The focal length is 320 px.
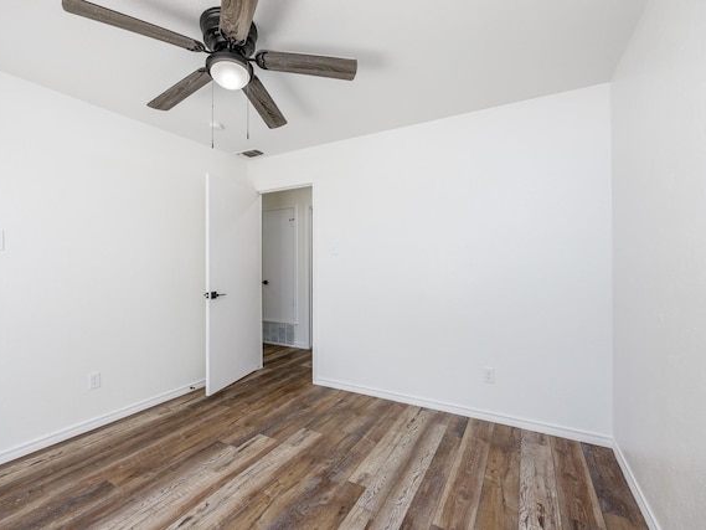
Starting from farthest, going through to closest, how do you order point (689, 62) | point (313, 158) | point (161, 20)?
point (313, 158), point (161, 20), point (689, 62)

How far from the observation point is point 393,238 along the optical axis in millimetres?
2903

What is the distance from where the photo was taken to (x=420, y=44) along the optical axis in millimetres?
1784

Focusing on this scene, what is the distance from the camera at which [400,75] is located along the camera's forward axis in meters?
2.07

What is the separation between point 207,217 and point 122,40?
1.43m

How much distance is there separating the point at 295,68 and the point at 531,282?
6.93 ft

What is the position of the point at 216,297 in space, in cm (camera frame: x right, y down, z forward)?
(-129, 30, 294)

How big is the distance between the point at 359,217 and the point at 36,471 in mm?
2854

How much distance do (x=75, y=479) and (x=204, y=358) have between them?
1.45 metres

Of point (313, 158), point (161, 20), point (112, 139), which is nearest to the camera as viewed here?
point (161, 20)

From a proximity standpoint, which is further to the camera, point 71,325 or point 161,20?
point 71,325

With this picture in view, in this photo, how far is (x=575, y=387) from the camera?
2.29 m

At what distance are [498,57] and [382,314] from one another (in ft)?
6.74

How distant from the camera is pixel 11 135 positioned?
6.36 ft

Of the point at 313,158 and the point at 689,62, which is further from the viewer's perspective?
the point at 313,158

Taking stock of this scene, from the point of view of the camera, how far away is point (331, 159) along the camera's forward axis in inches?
126

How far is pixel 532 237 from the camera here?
2411mm

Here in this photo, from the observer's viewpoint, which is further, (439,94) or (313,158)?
(313,158)

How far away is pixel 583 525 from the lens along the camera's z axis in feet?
5.08

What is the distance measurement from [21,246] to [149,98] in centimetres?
131

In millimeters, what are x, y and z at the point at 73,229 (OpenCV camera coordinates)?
(-2033, -261, 2228)

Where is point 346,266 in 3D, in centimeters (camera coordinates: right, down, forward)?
(-7, 1, 313)

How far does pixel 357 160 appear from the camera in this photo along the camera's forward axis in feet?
10.1
